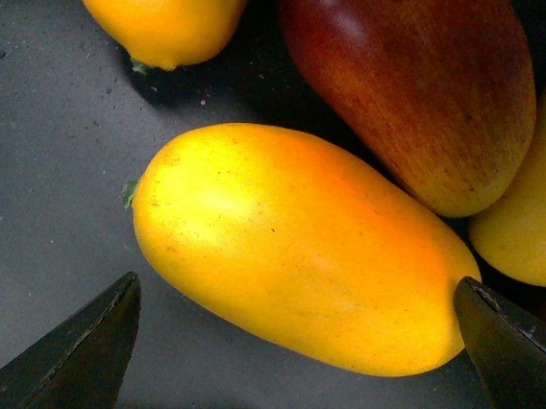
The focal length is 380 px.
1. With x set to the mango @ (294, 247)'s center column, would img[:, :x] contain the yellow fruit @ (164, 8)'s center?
Yes
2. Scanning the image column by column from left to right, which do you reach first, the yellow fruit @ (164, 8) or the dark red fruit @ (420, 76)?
The yellow fruit
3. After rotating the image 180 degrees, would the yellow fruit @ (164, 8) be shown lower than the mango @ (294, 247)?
Yes
